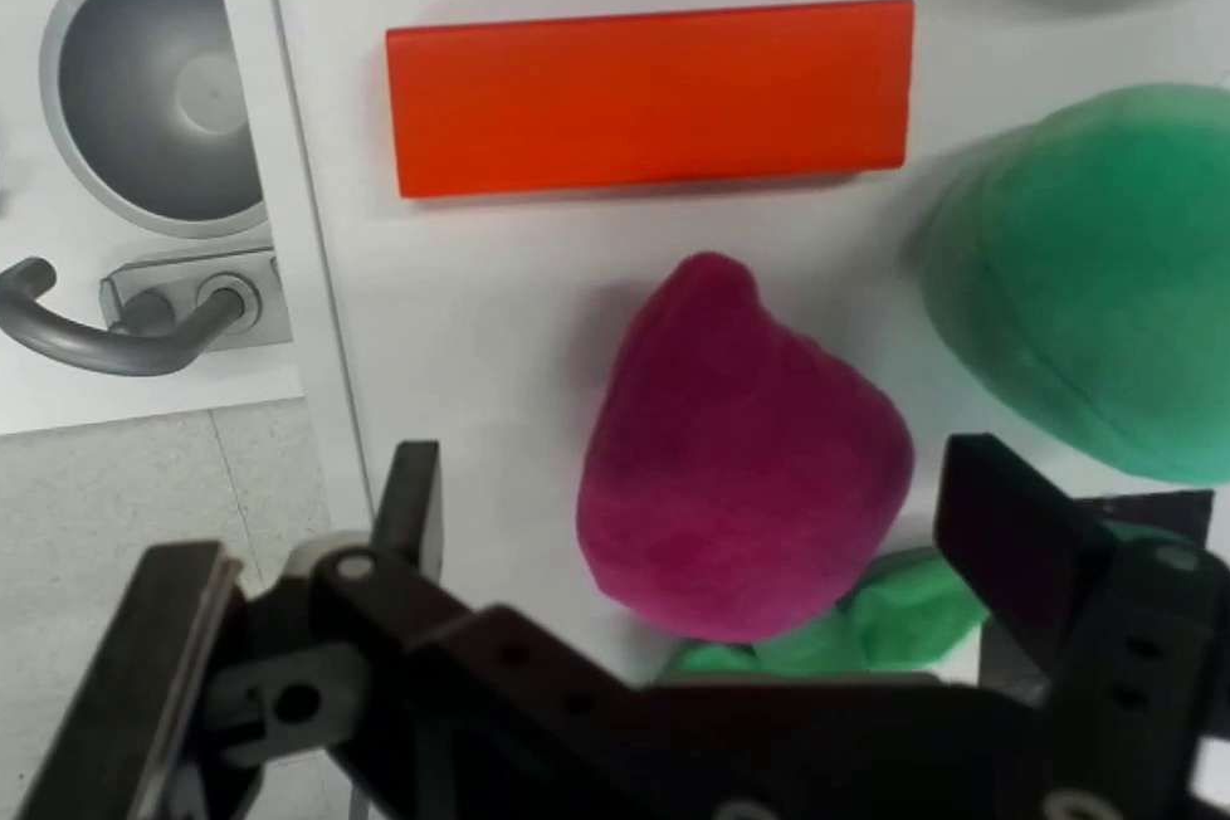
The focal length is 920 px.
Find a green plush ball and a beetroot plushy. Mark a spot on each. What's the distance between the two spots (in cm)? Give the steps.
Green plush ball: at (1147, 289), depth ≈ 13.4 cm
Beetroot plushy: at (742, 464), depth ≈ 15.5 cm
Difference across the image ≈ 6.1 cm
Depth difference = 15.5 - 13.4 = 2.1 cm
Straight-line distance = sqrt(difference across the image^2 + depth difference^2) = sqrt(6.1^2 + 2.1^2) = 6.5 cm
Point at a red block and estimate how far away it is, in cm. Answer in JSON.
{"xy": [650, 98], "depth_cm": 16.4}
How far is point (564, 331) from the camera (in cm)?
18.8
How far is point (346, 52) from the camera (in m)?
0.169
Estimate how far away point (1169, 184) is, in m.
0.134
